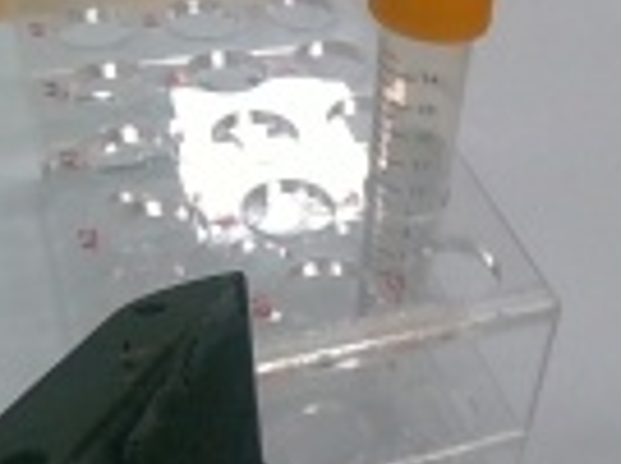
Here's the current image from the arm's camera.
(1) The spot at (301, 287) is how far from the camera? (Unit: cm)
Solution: roughly 18.1 cm
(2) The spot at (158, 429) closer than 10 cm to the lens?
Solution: yes
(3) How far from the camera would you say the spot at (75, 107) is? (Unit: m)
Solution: roughly 0.222 m
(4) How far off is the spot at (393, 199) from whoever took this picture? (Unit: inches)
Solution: roughly 7.6 in
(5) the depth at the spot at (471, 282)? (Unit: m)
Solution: roughly 0.180 m
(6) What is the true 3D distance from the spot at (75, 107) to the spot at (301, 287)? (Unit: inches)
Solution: roughly 2.8 in
